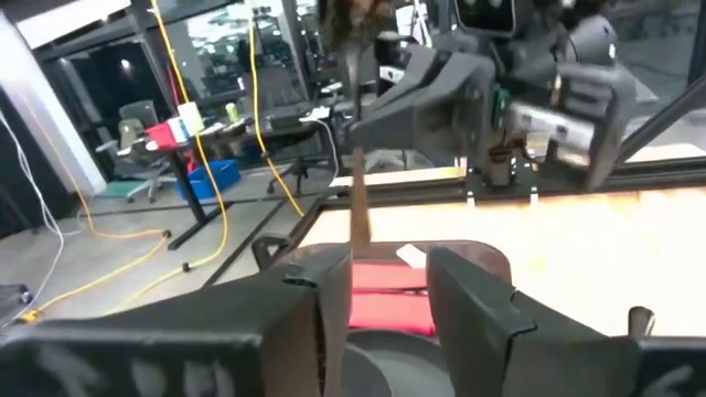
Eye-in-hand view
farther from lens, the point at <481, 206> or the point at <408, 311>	The point at <481, 206>
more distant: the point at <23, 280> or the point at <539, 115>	The point at <23, 280>
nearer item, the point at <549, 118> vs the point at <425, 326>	The point at <549, 118>
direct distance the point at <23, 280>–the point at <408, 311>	358.2 cm
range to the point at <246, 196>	333.3 cm
